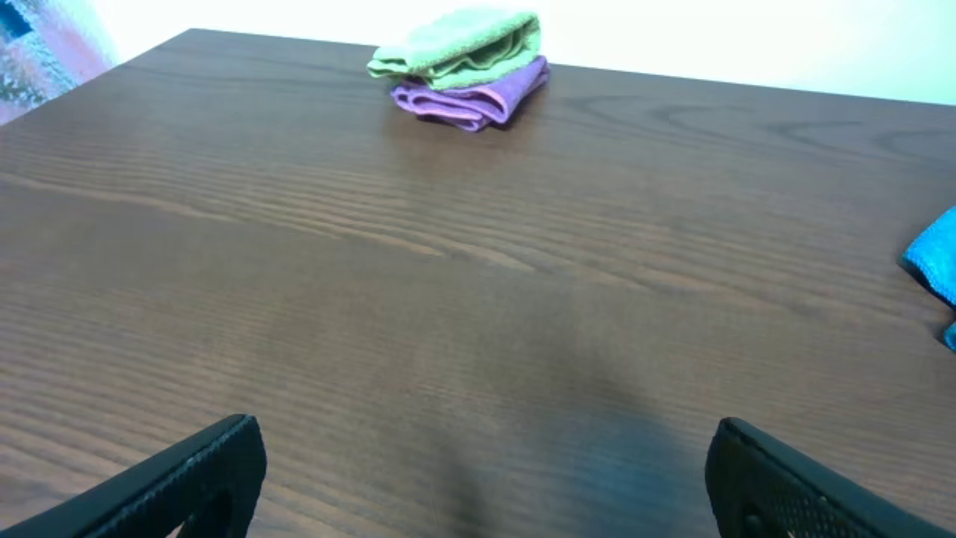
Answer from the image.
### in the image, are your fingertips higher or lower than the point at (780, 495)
Higher

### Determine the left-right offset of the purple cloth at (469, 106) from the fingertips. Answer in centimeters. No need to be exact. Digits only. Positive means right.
-1

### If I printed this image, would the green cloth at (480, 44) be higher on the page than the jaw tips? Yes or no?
Yes

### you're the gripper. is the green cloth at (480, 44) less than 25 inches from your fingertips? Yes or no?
Yes

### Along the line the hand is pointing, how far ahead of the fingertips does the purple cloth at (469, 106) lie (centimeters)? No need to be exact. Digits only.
39

